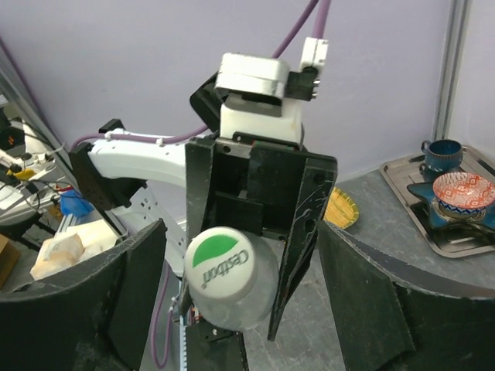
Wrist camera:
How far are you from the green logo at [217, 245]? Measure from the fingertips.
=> 2cm
